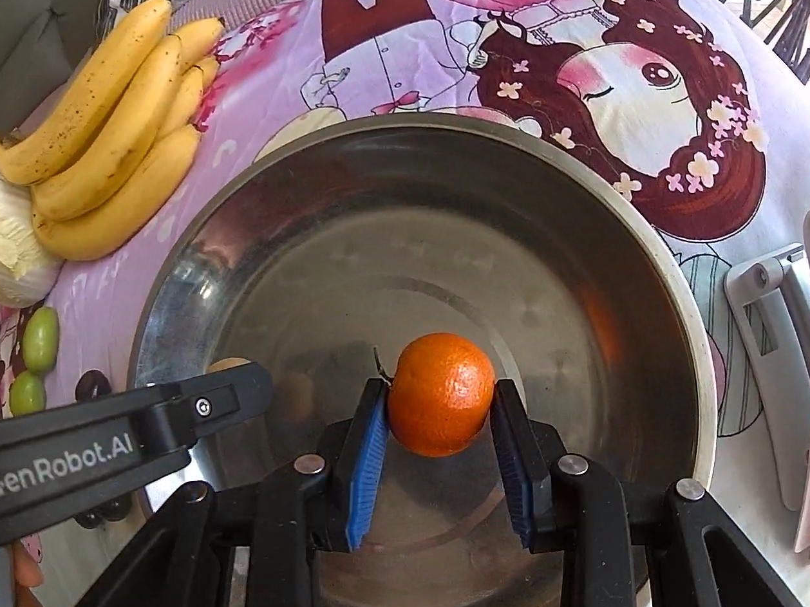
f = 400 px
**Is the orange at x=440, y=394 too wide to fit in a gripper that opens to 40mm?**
No.

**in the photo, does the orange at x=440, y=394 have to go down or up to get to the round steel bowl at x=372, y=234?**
Up.

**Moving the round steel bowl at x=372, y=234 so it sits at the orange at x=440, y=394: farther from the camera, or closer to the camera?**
Closer.

